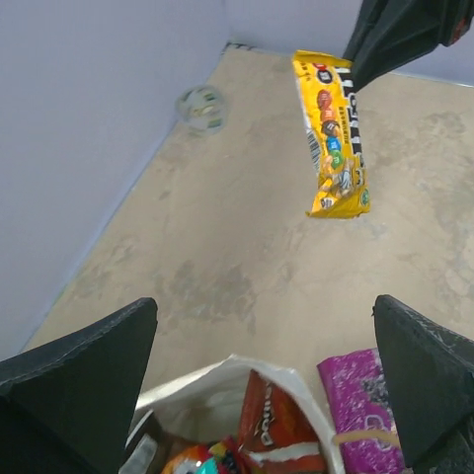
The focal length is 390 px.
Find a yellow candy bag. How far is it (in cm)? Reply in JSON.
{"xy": [323, 74], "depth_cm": 26.5}
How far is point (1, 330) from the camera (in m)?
0.579
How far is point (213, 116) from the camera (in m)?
0.745
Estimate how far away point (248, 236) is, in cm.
64.2
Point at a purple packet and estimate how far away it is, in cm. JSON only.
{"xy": [354, 382], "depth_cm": 45.8}
